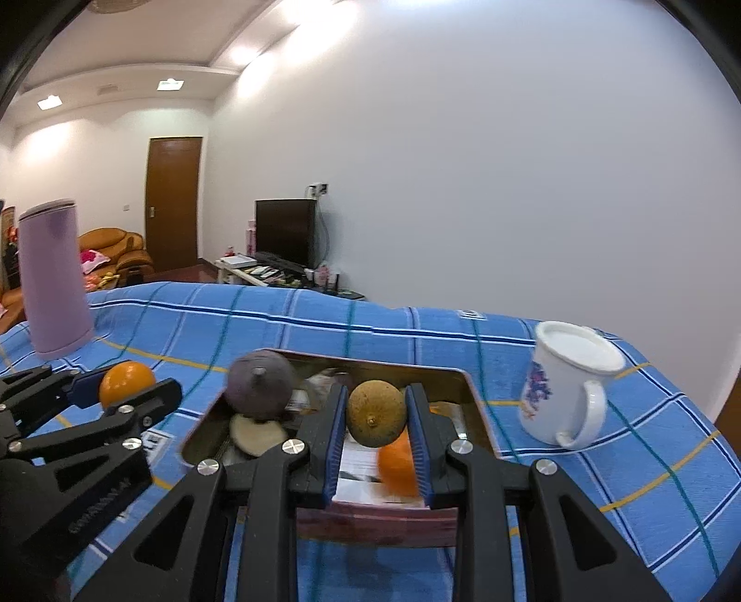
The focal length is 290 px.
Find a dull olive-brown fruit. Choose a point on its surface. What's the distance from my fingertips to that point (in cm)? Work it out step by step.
Where the fingertips would meet: at (375, 397), depth ≈ 12.9 cm
Dull olive-brown fruit: at (376, 412), depth ≈ 10.6 cm
Forward = object depth − fingertip depth = 10.6 − 12.9 = -2.3 cm
Right of the fingertips ≈ 0.0 cm
Down from the fingertips ≈ 0.0 cm
Total distance = √(forward² + right² + down²) = √((-2.3)² + 0.0² + 0.0²) = 2.3 cm
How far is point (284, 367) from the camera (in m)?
0.193
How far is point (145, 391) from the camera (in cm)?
10.3
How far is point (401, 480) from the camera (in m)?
0.159
